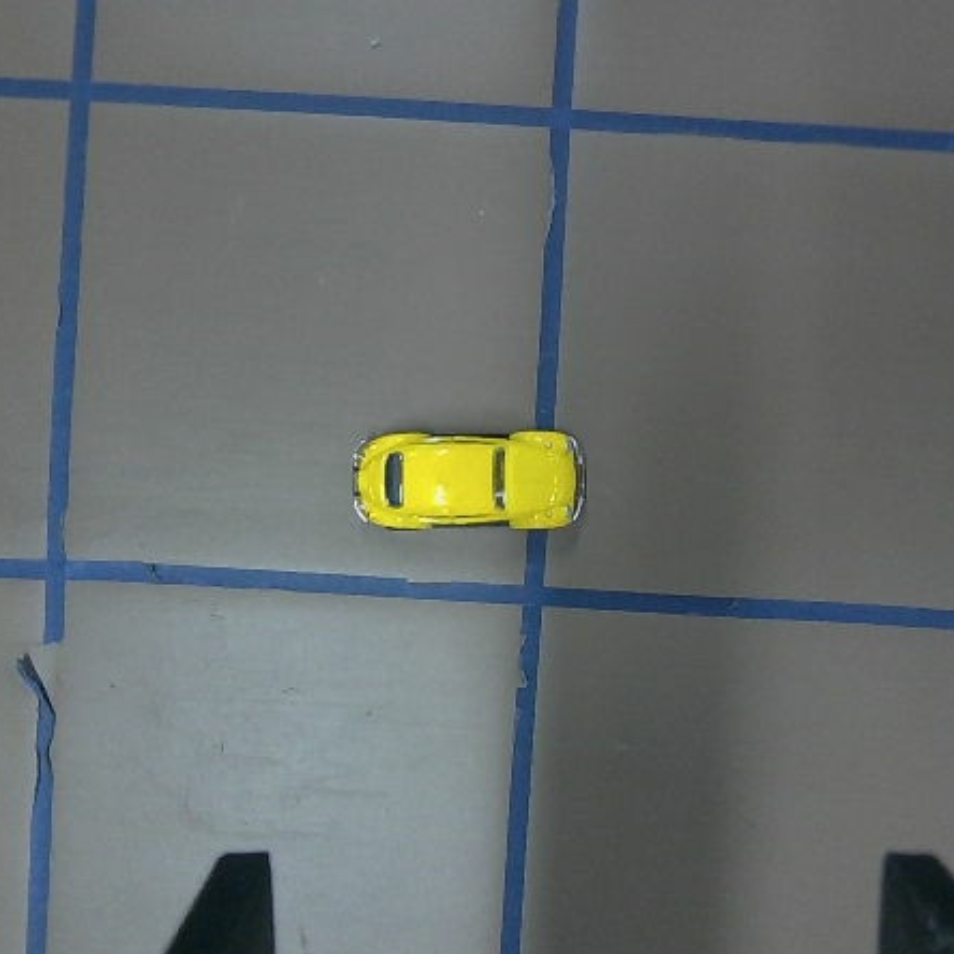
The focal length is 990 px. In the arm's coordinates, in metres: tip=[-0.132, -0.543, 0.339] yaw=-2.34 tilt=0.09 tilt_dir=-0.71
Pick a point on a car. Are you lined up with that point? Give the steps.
Car: pixel (415, 482)
Going straight down, the gripper lands at: (520, 621)
Offset right in the picture ≈ -0.050 m
Offset up in the picture ≈ 0.070 m
Picture right, in the arm's axes = (cos(yaw), sin(yaw)) = (cos(-2.34), sin(-2.34)) = (-0.696, -0.718)
Picture up, in the arm's axes = (-sin(yaw), cos(yaw)) = (0.718, -0.696)
Move = offset right × picture right + offset up × picture up = -0.050 × (-0.696, -0.718) + 0.070 × (0.718, -0.696) = (0.085, -0.013) m
New position = tip + move = (-0.132, -0.543) + (0.085, -0.013) = (-0.047, -0.556) m
Length of the move = √(0.085² + (-0.013)²) = 0.086 m
Lined up (within 0.02 m)? 0.086 ≥ 0.02, so no
